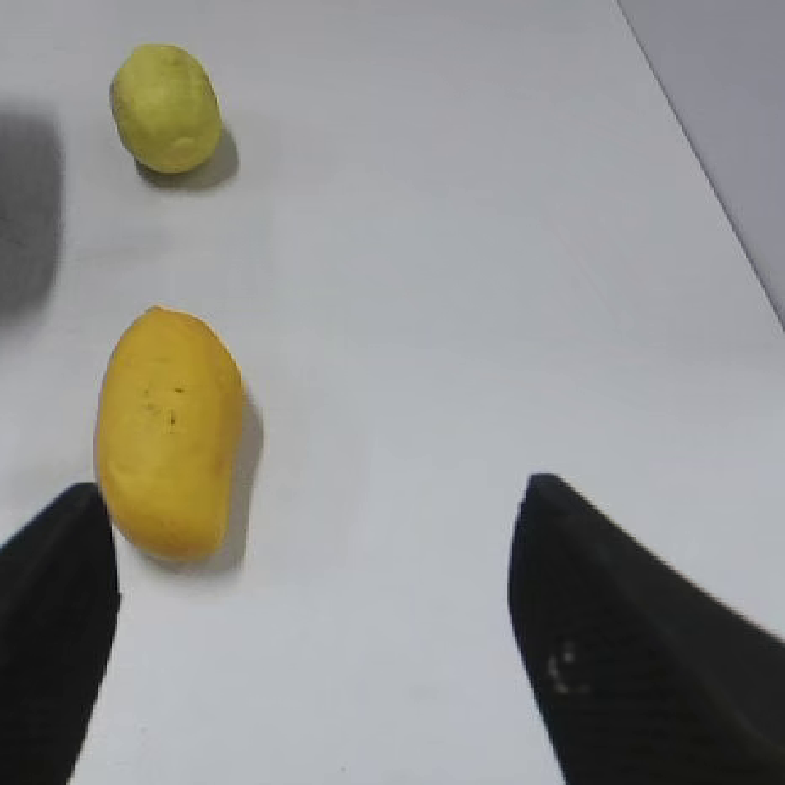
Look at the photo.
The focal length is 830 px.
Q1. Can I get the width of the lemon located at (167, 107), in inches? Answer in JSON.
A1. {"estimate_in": 2.2}

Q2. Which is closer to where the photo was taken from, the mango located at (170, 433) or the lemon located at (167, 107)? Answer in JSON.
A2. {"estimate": "mango"}

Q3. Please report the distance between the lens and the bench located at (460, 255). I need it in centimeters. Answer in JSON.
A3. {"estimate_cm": 43.2}

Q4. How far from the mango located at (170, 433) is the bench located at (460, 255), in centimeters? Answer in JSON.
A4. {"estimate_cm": 19.6}

